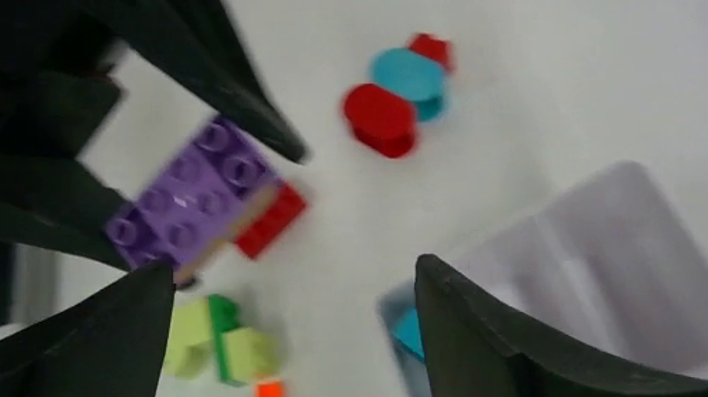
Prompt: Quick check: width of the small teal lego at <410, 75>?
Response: Just about 0.037m.

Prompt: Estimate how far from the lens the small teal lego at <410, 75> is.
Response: I'd estimate 0.431m.

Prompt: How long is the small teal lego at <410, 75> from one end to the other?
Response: 0.066m or so.

